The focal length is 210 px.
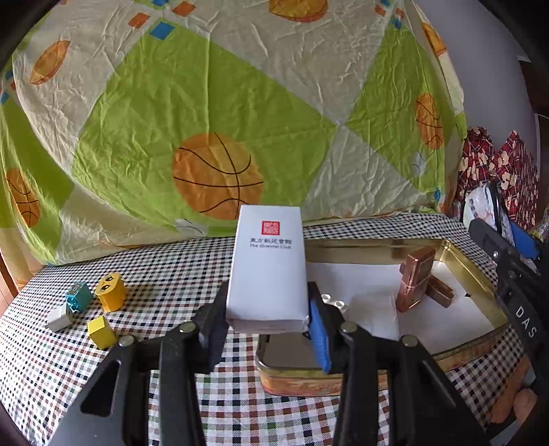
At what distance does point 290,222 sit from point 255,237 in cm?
2.4

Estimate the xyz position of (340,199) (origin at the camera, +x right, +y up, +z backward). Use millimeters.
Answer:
(151, 73, -417)

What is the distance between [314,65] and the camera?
29.2cm

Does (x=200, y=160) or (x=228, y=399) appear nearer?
(x=228, y=399)

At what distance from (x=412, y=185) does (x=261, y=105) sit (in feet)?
1.362

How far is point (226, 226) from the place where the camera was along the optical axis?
399 millimetres

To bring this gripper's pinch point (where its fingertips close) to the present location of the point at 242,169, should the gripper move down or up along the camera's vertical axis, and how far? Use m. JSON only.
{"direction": "up", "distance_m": 0.147}

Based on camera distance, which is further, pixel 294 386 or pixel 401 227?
pixel 401 227

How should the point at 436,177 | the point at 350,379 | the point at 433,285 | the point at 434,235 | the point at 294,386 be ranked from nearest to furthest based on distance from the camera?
the point at 350,379
the point at 294,386
the point at 433,285
the point at 434,235
the point at 436,177

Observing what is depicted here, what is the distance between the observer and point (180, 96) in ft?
0.888

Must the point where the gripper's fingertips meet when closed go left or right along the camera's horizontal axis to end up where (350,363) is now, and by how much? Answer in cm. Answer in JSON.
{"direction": "right", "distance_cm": 2.8}

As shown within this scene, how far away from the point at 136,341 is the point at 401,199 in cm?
56.1

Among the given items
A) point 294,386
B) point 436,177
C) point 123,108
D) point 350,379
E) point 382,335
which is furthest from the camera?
point 436,177

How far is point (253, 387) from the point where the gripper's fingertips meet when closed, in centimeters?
10.5

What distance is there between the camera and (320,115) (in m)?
0.336

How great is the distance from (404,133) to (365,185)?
0.581 ft

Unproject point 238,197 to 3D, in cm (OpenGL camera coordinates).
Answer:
(-5.2, 6.5, -36.6)

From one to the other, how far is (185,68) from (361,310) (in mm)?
435

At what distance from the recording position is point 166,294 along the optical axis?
0.273 meters

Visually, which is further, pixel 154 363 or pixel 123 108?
pixel 123 108

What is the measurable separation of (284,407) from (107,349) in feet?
0.698

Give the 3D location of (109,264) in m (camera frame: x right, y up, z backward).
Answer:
(-0.335, -0.063, -0.349)

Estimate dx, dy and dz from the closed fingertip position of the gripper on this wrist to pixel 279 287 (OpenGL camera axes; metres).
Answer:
(0.006, 0.008, 0.028)

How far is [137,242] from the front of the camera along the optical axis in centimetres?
38.8

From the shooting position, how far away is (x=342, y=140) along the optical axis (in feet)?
1.193

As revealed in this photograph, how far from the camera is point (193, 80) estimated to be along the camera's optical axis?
264mm

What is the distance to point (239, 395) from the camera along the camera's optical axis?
0.470 ft
